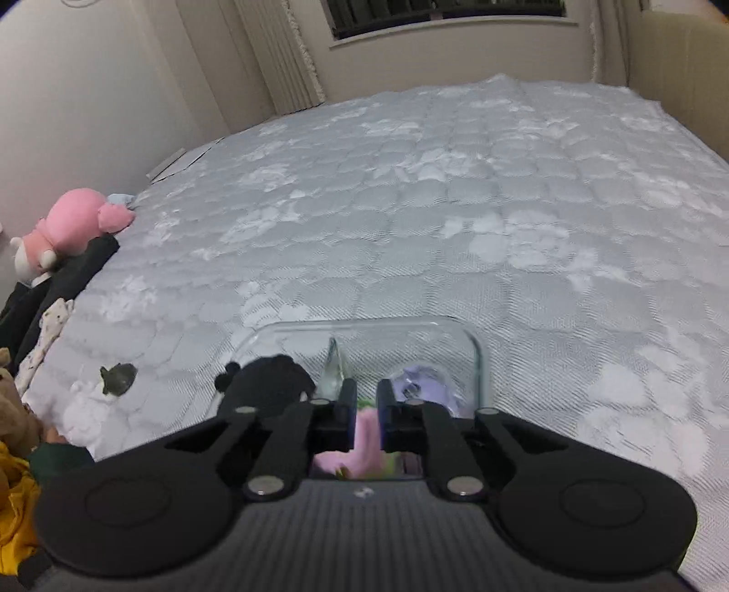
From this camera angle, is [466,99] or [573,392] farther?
[466,99]

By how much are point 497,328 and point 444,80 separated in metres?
1.891

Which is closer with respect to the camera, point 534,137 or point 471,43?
point 534,137

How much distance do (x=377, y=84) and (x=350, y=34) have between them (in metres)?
0.387

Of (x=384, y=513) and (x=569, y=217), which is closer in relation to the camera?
(x=384, y=513)

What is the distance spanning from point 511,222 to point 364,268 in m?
0.179

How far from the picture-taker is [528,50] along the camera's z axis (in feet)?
4.207

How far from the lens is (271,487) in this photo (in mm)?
56

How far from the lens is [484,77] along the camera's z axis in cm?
149.0

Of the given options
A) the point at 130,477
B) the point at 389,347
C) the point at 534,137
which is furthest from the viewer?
the point at 534,137

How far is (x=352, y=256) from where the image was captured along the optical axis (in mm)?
392

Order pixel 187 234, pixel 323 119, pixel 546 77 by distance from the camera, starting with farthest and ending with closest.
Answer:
pixel 546 77 → pixel 323 119 → pixel 187 234

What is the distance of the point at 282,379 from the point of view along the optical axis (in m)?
0.210

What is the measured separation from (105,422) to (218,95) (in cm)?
183.7

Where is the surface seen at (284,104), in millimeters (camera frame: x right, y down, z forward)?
(-519, -1304, 1839)

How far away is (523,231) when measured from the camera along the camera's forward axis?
1.115ft

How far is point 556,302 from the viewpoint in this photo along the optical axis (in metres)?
0.267

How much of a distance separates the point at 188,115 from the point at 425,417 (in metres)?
1.844

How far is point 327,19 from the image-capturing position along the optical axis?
57.47 inches

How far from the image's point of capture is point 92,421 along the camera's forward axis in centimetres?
31.7

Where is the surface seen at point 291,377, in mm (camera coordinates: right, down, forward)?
(-48, 45, 213)

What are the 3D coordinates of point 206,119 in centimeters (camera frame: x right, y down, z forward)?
(-83.8, -99.9, 144.4)

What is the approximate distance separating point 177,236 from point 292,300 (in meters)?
0.420
